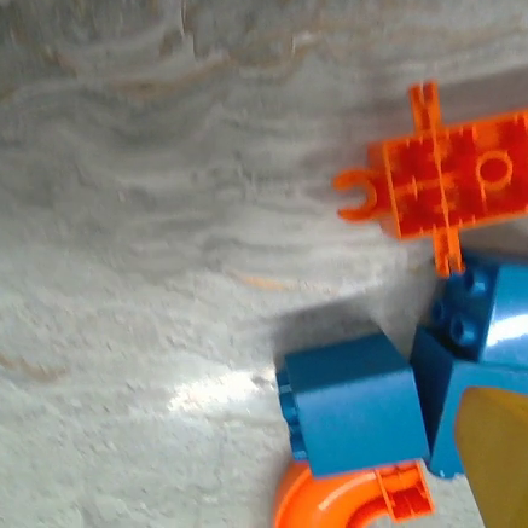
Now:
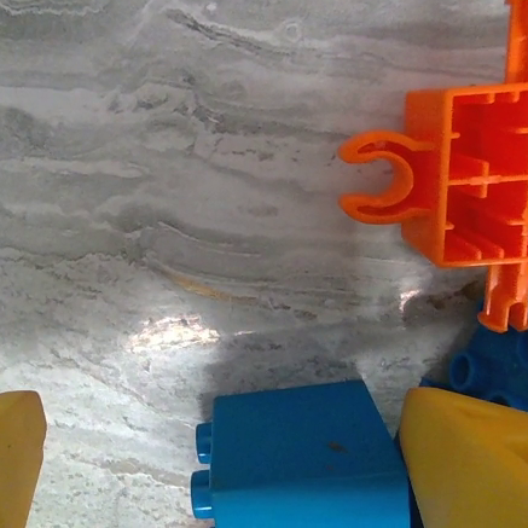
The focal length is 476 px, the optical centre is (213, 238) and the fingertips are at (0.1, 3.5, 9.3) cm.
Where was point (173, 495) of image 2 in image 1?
[259, 436]
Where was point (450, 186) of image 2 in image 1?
[395, 194]
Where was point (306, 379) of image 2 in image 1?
[338, 336]
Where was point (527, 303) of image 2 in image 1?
[459, 255]
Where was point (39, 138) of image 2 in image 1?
[150, 203]
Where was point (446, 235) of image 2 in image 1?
[399, 221]
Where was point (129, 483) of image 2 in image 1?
[228, 430]
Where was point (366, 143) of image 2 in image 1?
[346, 177]
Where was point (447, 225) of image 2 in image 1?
[399, 215]
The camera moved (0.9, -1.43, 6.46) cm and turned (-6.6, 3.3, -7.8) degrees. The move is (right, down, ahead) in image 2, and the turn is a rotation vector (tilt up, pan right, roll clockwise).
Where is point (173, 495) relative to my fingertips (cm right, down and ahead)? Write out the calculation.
In image 1: (259, 436)
Lens distortion: small
Without the rotation = (259, 436) rotated by (6.6, -3.3, 7.8) degrees = (208, 376)
Shift in y = 376 - 495 = -119 px
Pixels from centre = 376 - 238 = 138 px
Depth = (focal length * move down - pixels from centre * move ahead) / shift = (476 * (-1.43) - 138 * 6.46) / (-119) = (-680.68 - 891.48) / (-119) = -1572.16 / (-119) = 13.2 cm
Right of the camera = (x - centre x) * depth / focal length = (173 - 213) * 13.2 / 476 = -1.1 cm
Down from the camera = (y - centre y) * depth / focal length = (495 - 238) * 13.2 / 476 = 7.1 cm
From the fingertips = (right, down, depth) - fingertips = (-1.1, 7.1, 13.2) - (0.1, 3.5, 9.3) = (-1.2, 3.6, 3.9) cm
Between the fingers? no
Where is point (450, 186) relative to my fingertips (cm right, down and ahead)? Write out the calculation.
In image 1: (395, 194)
Lens distortion: small
Without the rotation = (395, 194) rotated by (6.6, -3.3, 7.8) degrees = (375, 163)
Shift in x = 375 - 450 = -75 px
Pixels from centre = 375 - 213 = 162 px
Depth = (focal length * move right - pixels from centre * move ahead) / shift = (476 * 0.9 - 162 * 6.46) / (-75) = (428.4 - 1046.52) / (-75) = -618.12 / (-75) = 8.2 cm
Right of the camera = (x - centre x) * depth / focal length = (450 - 213) * 8.2 / 476 = 4.1 cm
Down from the camera = (y - centre y) * depth / focal length = (186 - 238) * 8.2 / 476 = -0.9 cm
From the fingertips = (right, down, depth) - fingertips = (4.1, -0.9, 8.2) - (0.1, 3.5, 9.3) = (4.0, -4.4, -1.1) cm
Between the fingers? no
